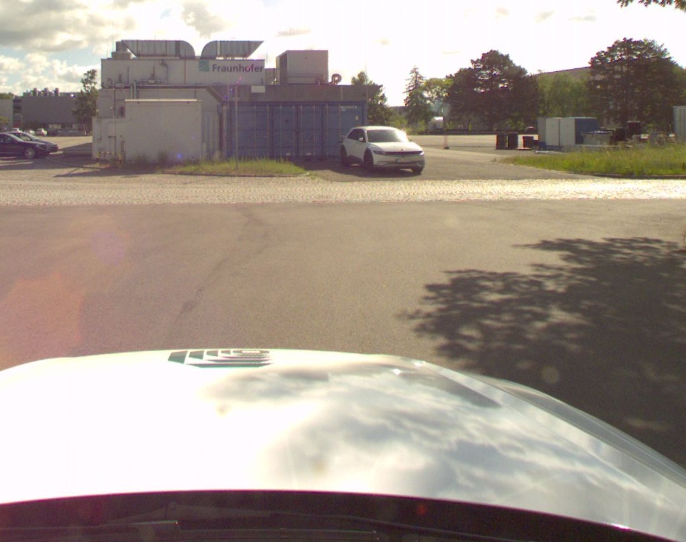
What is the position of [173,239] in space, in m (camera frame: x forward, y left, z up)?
(8.23, 2.31, 0.36)

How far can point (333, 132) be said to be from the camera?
2646cm

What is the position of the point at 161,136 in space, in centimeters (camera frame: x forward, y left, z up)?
(2383, 734, 513)

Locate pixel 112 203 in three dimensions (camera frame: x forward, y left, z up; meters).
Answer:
(12.28, 4.77, 1.26)

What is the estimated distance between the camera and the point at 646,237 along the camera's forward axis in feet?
32.8

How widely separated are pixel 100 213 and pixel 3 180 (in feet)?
34.9

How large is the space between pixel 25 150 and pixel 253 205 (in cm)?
2400

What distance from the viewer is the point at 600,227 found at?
35.6 feet

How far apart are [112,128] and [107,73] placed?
688 centimetres

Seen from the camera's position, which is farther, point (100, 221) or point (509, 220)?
point (509, 220)

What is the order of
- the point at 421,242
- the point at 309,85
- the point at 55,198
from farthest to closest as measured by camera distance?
the point at 309,85
the point at 55,198
the point at 421,242

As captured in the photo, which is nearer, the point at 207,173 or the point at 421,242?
the point at 421,242

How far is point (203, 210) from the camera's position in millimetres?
11372

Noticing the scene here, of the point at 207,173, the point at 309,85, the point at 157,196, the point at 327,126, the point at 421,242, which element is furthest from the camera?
the point at 309,85

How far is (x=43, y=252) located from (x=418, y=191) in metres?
10.7

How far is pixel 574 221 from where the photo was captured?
37.7 ft

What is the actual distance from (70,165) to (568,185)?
63.1 feet

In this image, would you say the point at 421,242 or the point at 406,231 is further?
the point at 406,231

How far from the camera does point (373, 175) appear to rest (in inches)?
838

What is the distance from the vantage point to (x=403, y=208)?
1253 centimetres

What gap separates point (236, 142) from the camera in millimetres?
25319

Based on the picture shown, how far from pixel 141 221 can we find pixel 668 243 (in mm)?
7540

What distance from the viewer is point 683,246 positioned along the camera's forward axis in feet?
30.6
